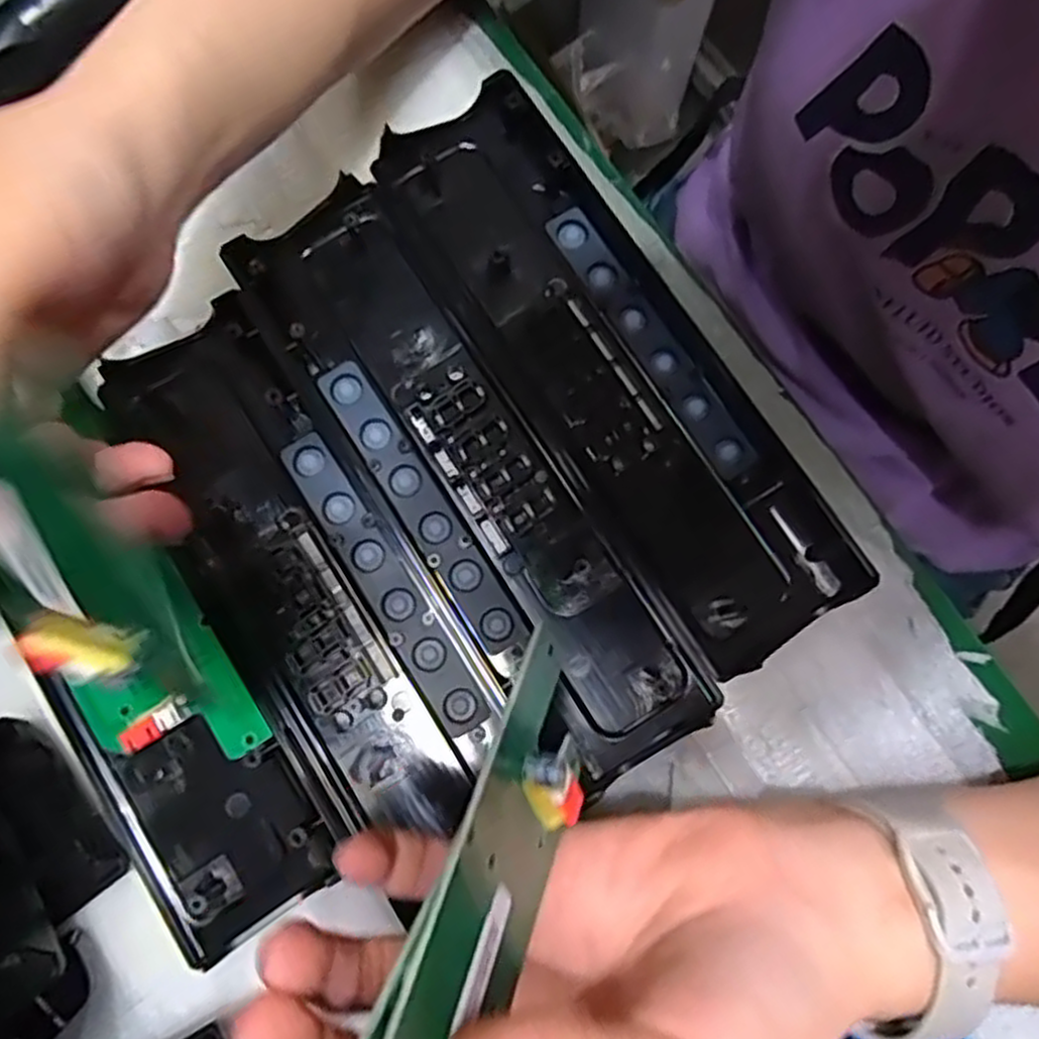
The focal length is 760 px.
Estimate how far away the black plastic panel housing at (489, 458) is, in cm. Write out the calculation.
Endpoints: (293, 228), (654, 751)
Actual size ~ 24.0 cm
Size in pixels = sqrt((654 - 293)**2 + (751 - 228)**2) = 635 px
Depth = focal length * actual size / size in pixels = 760 * 24.0 / 635 = 28.7 cm
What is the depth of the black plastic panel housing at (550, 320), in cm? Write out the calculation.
Endpoints: (433, 127), (800, 633)
Actual size ~ 24.4 cm
Size in pixels = sqrt((800 - 433)**2 + (633 - 127)**2) = 625 px
Depth = focal length * actual size / size in pixels = 760 * 24.4 / 625 = 29.7 cm
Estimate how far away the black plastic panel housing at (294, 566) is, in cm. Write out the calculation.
Endpoints: (157, 349), (454, 827)
Actual size ~ 20.9 cm
Size in pixels = sqrt((454 - 157)**2 + (827 - 349)**2) = 563 px
Depth = focal length * actual size / size in pixels = 760 * 20.9 / 563 = 28.2 cm
